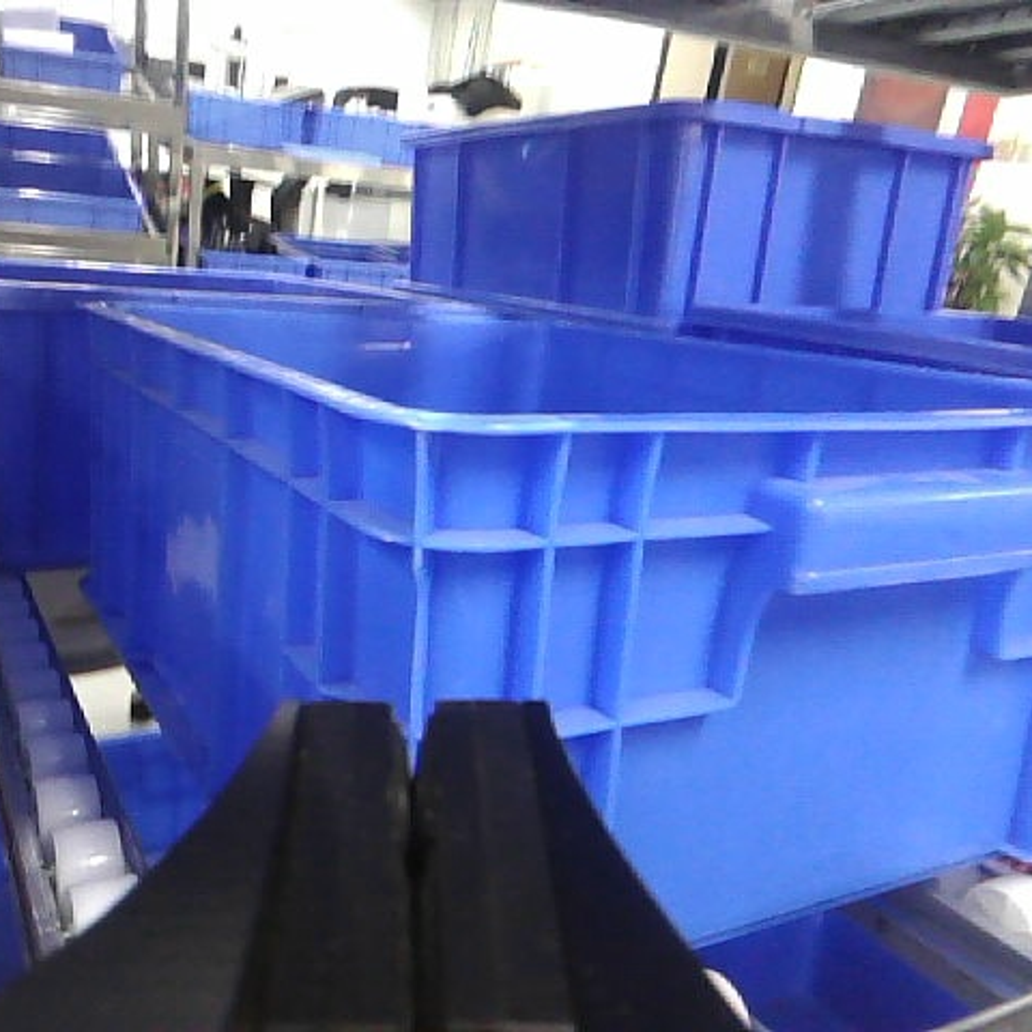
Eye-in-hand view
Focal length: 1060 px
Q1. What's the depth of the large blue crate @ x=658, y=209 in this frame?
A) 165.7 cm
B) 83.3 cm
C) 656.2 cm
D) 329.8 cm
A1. B

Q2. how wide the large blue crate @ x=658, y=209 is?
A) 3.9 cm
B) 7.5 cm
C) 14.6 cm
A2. C

